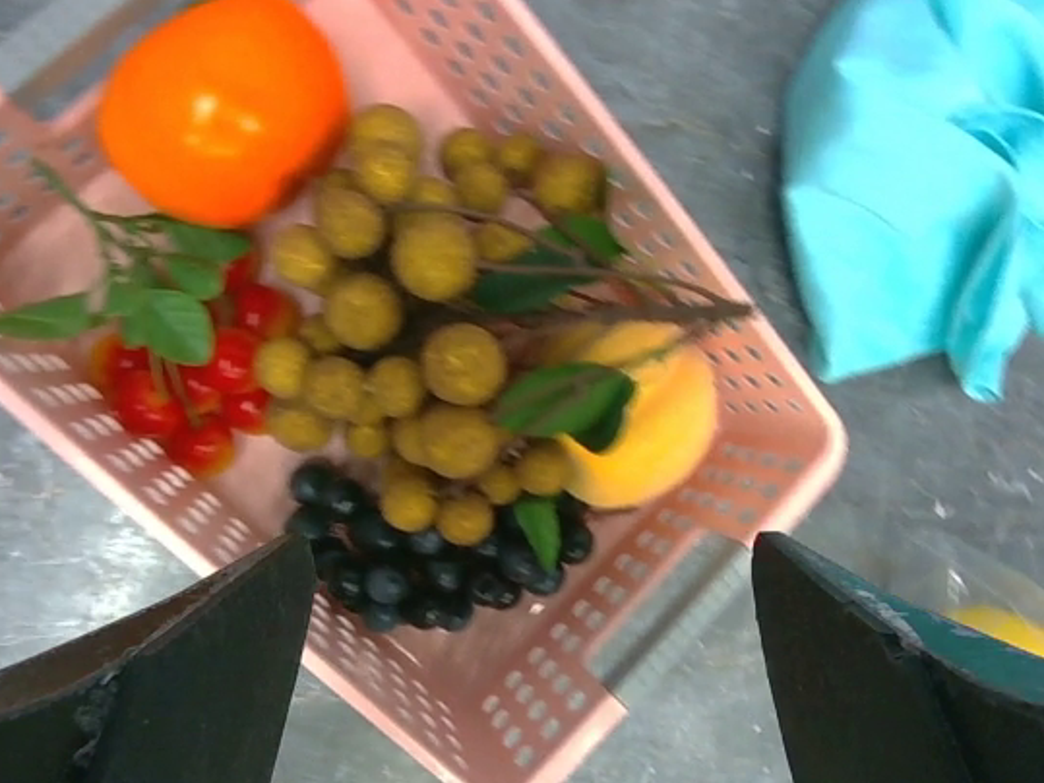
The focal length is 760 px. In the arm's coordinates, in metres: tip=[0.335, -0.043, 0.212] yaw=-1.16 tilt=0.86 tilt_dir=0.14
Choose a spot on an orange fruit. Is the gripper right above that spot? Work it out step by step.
Orange fruit: pixel (225, 105)
Spot straight below the gripper: (421, 482)
Error right in the picture ≈ -0.064 m
Error up in the picture ≈ 0.124 m
Picture right, in the arm's axes = (cos(yaw), sin(yaw)) = (cos(-1.16), sin(-1.16)) = (0.399, -0.917)
Picture up, in the arm's axes = (-sin(yaw), cos(yaw)) = (0.917, 0.399)
Move = error right × picture right + error up × picture up = -0.064 × (0.399, -0.917) + 0.124 × (0.917, 0.399) = (0.088, 0.108) m
New position = tip + move = (0.335, -0.043) + (0.088, 0.108) = (0.423, 0.065) m
Distance to move = √(0.088² + 0.108²) = 0.139 m
Lined up (within 0.02 m)? 0.139 ≥ 0.02, so no
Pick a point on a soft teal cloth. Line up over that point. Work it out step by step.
Soft teal cloth: pixel (948, 235)
Spot straight below the gripper: (421, 482)
Error right in the picture ≈ 0.257 m
Error up in the picture ≈ 0.109 m
Picture right, in the arm's axes = (cos(yaw), sin(yaw)) = (cos(-1.16), sin(-1.16)) = (0.399, -0.917)
Picture up, in the arm's axes = (-sin(yaw), cos(yaw)) = (0.917, 0.399)
Move = error right × picture right + error up × picture up = 0.257 × (0.399, -0.917) + 0.109 × (0.917, 0.399) = (0.202, -0.192) m
New position = tip + move = (0.335, -0.043) + (0.202, -0.192) = (0.537, -0.235) m
Distance to move = √(0.202² + (-0.192)²) = 0.279 m
Lined up to begin with (within 0.02 m)? 0.279 ≥ 0.02, so no
